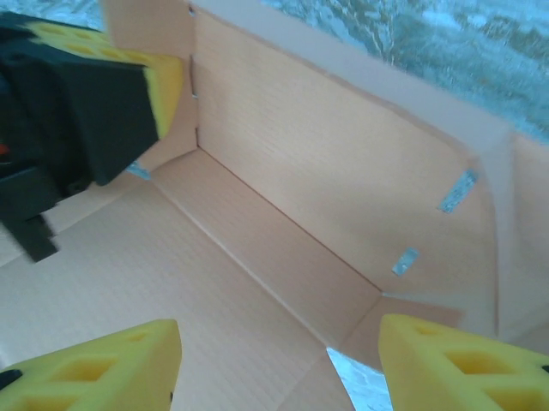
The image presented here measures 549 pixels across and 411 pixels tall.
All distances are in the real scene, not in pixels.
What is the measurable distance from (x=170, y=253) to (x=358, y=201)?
0.100 meters

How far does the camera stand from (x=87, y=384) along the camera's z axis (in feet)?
0.199

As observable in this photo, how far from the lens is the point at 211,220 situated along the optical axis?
0.189 metres

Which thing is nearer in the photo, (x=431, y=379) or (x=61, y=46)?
(x=431, y=379)

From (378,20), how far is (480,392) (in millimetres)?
351

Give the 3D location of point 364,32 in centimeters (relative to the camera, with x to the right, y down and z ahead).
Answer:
(8.7, -17.0, 32.5)

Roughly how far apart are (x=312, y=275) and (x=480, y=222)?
86 millimetres

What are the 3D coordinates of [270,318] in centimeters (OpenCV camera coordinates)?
(-0.2, 5.4, 16.2)

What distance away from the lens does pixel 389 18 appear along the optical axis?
324 millimetres

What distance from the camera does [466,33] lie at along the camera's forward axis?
0.995ft

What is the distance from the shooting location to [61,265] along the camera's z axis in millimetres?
166

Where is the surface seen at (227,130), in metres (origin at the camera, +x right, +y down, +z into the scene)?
(-0.027, -0.042, 0.187)

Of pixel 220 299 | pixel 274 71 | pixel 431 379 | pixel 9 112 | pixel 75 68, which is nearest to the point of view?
pixel 431 379

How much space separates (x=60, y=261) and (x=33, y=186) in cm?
7.1

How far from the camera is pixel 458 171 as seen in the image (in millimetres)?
106

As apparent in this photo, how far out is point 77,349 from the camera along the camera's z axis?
7.3 cm

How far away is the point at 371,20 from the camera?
1.076 feet

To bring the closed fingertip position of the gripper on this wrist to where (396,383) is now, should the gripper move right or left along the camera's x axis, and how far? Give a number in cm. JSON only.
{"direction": "right", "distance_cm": 2.9}

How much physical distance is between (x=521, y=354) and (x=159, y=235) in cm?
16.1

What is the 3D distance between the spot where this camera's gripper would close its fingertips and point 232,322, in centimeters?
7.3

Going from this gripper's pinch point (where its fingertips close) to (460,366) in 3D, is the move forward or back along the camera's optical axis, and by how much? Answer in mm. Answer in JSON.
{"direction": "back", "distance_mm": 21}

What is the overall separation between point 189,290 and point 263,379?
2.15 inches

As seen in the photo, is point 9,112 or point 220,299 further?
point 220,299

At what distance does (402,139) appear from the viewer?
0.115 m

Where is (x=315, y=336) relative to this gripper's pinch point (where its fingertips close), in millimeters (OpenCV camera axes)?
(18, 26, 65)

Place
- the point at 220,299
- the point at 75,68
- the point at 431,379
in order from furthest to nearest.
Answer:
1. the point at 220,299
2. the point at 75,68
3. the point at 431,379

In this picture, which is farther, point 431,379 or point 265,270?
point 265,270
